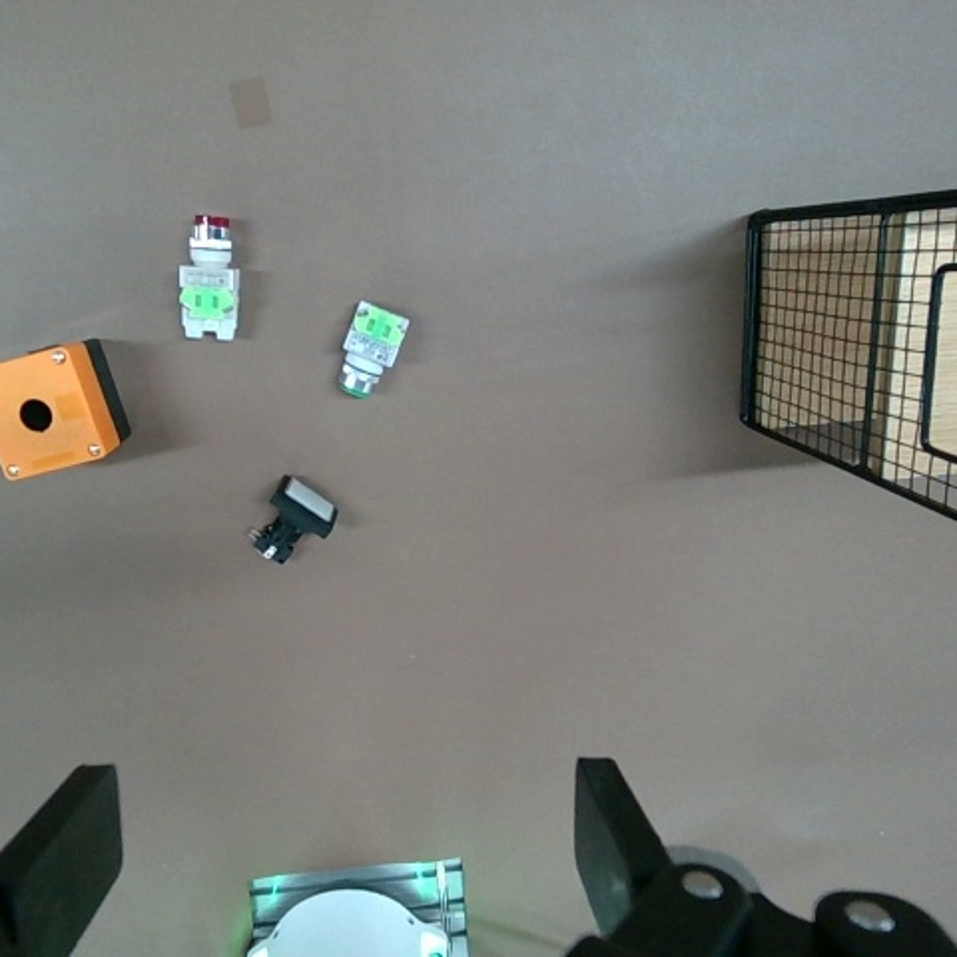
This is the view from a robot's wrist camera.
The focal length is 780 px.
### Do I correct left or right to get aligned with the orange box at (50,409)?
left

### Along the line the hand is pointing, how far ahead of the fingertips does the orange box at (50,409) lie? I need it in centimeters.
35.7

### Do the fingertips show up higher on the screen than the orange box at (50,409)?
no

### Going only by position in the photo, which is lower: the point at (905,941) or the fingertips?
the point at (905,941)

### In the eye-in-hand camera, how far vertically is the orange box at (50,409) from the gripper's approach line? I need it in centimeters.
8.3 up

